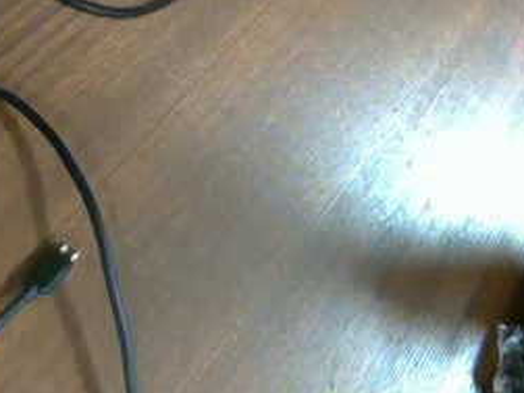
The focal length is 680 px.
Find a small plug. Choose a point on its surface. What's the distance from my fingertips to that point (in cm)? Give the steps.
Where the fingertips would meet: pixel (198, 346), depth ≈ 9.5 cm
Small plug: pixel (59, 254), depth ≈ 34.0 cm
Forward = object depth − fingertip depth = 34.0 − 9.5 = 24.5 cm
Right of the fingertips ≈ -7.3 cm
Down from the fingertips ≈ 4.0 cm
Straight-line distance = √(forward² + right² + down²) = √(24.5² + (-7.3)² + 4.0²) = 25.9 cm
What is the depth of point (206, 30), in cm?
41.1
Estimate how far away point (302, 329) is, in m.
0.366
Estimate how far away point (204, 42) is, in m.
0.407
